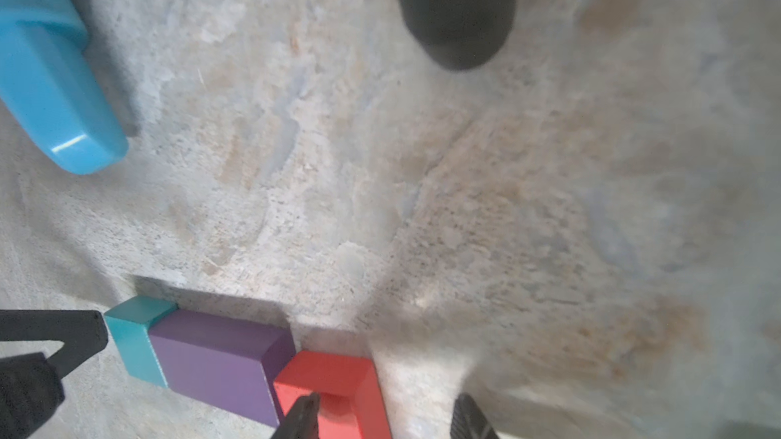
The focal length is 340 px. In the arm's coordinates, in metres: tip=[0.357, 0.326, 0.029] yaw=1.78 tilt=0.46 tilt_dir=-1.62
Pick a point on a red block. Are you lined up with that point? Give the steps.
Red block: at (349, 424)
Going straight down, the gripper lands at: (403, 374)
Offset right in the image ≈ -0.009 m
Offset up in the image ≈ -0.005 m
Image right, in the arm's axes = (cos(yaw), sin(yaw)) = (cos(1.78), sin(1.78)) = (-0.208, 0.978)
Image up, in the arm's axes = (-sin(yaw), cos(yaw)) = (-0.978, -0.208)
Move = offset right × image right + offset up × image up = -0.009 × (-0.208, 0.978) + (-0.005) × (-0.978, -0.208) = (0.007, -0.008) m
Target = tip + move = (0.357, 0.326) + (0.007, -0.008) = (0.364, 0.318) m
Length of the move = √(0.007² + (-0.008)²) = 0.011 m
Lined up (within 0.02 m)? 0.011 < 0.02, so yes
